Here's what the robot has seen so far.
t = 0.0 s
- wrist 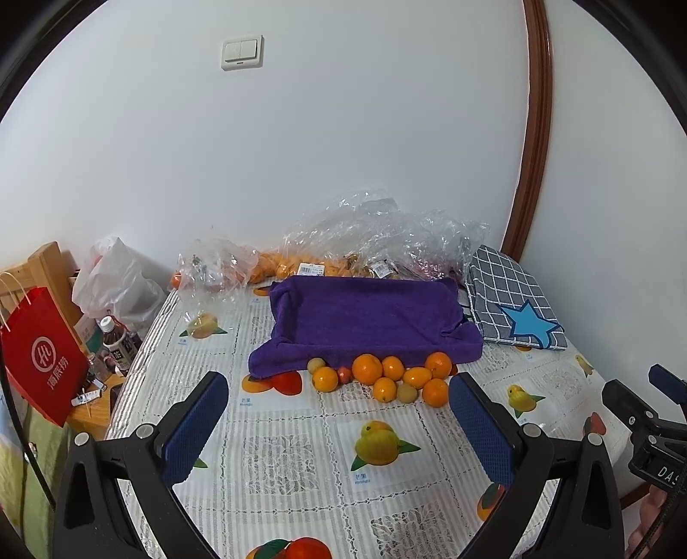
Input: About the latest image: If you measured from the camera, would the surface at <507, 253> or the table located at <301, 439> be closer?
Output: The table located at <301, 439>, by the look of it.
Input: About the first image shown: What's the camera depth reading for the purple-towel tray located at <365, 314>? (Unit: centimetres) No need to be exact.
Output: About 49 cm from the camera.
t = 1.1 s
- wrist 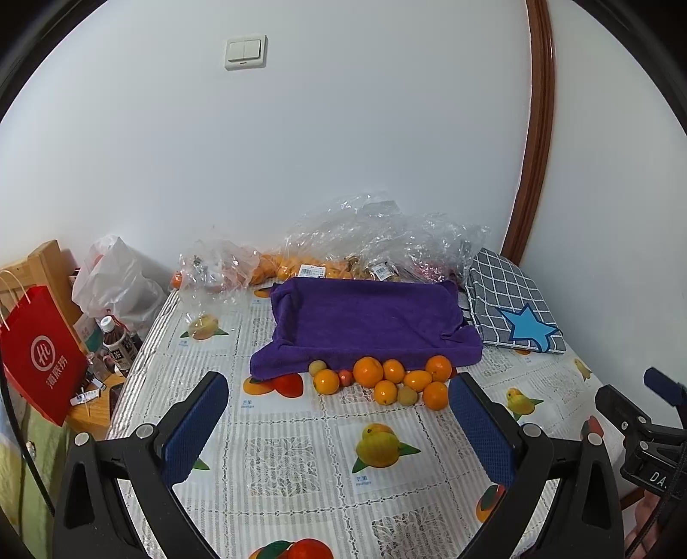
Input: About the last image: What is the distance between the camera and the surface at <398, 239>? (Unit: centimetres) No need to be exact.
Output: Somewhere near 61 cm.
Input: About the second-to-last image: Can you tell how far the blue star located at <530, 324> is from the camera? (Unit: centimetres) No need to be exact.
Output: Looks like 45 cm.
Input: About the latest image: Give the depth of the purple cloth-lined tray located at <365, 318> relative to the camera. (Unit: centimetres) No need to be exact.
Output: The purple cloth-lined tray located at <365, 318> sits about 48 cm away.
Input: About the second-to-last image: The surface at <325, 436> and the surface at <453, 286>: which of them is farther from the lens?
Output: I'd go with the surface at <453, 286>.
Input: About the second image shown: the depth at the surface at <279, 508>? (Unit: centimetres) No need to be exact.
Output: Depth: 20 cm.
